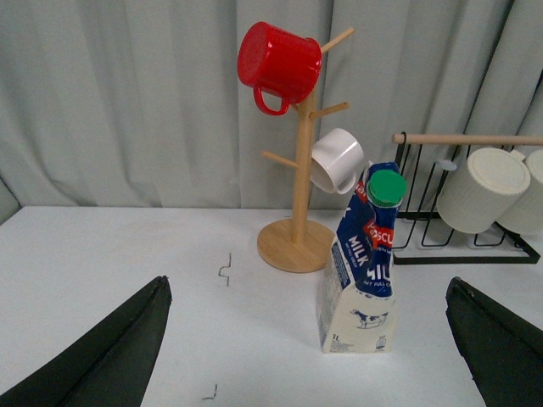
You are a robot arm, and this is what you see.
**Question:** Measure the sideways offset of the green cap from the jaws. Use m.
**Answer:** Right 0.089 m

**Question:** Quick check: fingertips to the cup seen at (277, 61), along the approach axis, how far? Use m.
**Answer:** Approx. 0.305 m

**Question:** Where does the cup seen at (277, 61) lie vertically with respect to the gripper's line of approach, according to the wrist camera? Use m.
**Answer:** Up 0.026 m

**Question:** the depth at the green cap? Use m.
**Answer:** Approx. 0.284 m

